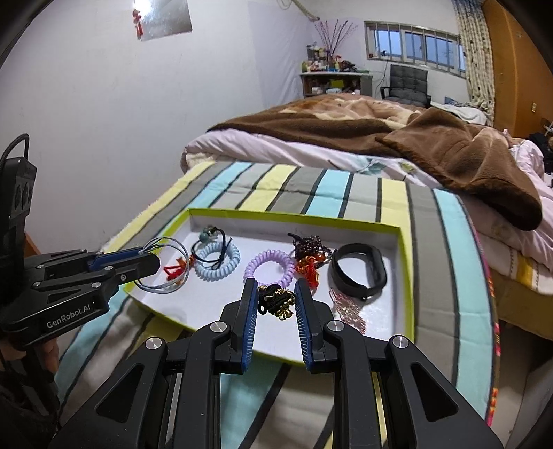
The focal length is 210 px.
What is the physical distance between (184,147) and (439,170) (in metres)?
1.435

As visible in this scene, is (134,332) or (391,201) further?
(391,201)

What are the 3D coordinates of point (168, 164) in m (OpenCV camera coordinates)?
(-0.715, -0.408, 1.262)

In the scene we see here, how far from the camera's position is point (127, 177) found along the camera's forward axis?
3.438 feet

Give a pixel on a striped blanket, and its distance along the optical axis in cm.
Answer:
[446, 263], 19.3 cm

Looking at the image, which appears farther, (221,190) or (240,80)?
(240,80)

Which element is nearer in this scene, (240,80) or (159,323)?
(159,323)

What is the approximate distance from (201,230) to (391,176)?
0.423 meters

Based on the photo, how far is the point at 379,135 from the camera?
1.906 ft

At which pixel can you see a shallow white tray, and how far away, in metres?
[403, 277], 0.172 metres

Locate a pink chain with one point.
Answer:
(347, 308)

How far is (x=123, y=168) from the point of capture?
1.007 m

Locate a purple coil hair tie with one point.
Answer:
(267, 268)

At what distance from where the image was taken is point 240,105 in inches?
61.56

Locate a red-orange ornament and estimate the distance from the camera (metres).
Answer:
(307,270), 0.197 metres

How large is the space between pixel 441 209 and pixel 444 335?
0.688 feet

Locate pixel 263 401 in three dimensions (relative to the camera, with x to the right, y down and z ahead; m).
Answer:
(-0.010, 0.138, 0.126)

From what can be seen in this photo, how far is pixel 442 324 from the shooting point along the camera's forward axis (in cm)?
14.3

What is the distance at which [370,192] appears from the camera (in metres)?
0.314

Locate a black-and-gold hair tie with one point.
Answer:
(278, 303)

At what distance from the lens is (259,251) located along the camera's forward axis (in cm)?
25.0

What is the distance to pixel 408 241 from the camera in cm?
23.2

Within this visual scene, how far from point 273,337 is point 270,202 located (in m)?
0.204
